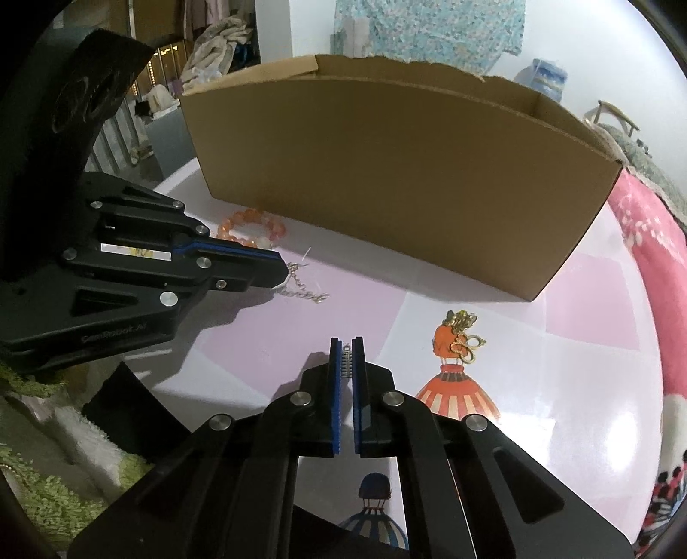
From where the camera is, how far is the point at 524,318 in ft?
0.47

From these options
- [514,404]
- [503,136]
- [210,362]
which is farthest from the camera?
[210,362]

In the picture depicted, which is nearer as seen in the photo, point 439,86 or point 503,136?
point 503,136

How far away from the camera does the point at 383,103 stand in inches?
3.98

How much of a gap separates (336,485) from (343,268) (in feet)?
0.42

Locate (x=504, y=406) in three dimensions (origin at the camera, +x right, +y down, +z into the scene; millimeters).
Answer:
(82, 67, 113)

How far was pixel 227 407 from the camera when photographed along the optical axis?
118mm

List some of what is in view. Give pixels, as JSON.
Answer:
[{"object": "silver chain", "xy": [302, 287]}, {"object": "small silver charm", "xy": [347, 361]}]

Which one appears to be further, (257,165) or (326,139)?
(257,165)

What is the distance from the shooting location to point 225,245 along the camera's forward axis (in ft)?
0.39

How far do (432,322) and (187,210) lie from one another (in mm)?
245

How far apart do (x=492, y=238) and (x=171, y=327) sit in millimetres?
164

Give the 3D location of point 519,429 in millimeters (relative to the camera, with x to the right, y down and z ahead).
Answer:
(90, 78, 103)

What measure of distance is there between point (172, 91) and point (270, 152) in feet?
6.13

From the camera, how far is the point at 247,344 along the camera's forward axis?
0.14 meters

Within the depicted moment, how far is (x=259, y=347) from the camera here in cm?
14.0

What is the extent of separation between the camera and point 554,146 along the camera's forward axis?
3.01 inches

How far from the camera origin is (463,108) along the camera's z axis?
0.09 m
